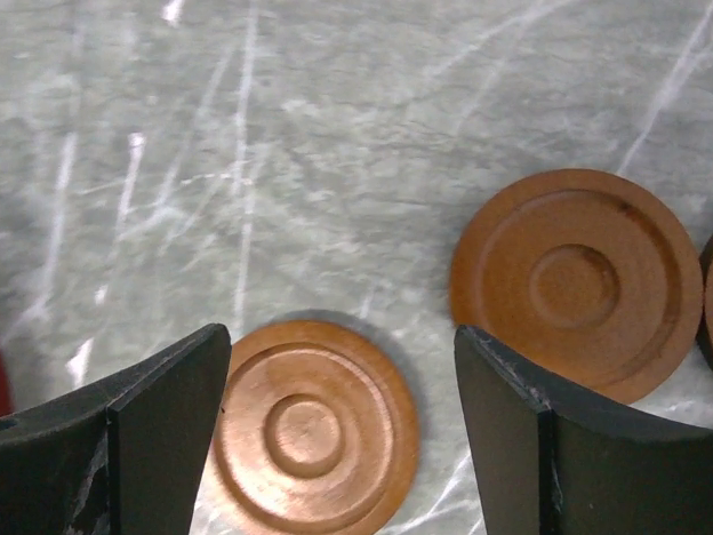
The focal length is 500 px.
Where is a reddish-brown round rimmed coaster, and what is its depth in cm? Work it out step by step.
Position in the image: (574, 282)
Opposite edges: (474, 218), (696, 329)
Span in pixels = √((696 - 474)² + (329 - 218)²) = 248 px
Actual span ≈ 10.6 cm
Distance from the camera = focal length · actual span / span in pixels = 500 · 10.6 / 248 = 21.4 cm
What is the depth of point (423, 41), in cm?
24.5
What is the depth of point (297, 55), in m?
0.254
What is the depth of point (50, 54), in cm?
27.3
